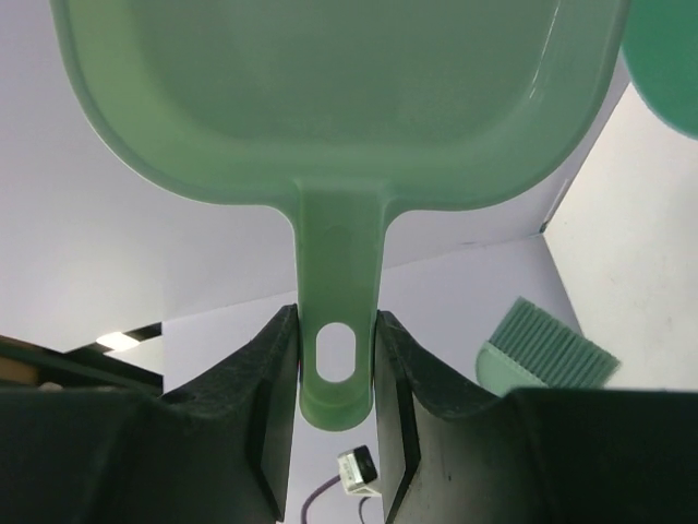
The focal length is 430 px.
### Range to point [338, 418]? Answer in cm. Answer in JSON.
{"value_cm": 14.3}

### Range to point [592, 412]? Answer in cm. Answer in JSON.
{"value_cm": 3.3}

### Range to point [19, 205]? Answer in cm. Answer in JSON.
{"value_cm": 58.8}

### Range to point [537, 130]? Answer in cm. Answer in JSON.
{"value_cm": 12.9}

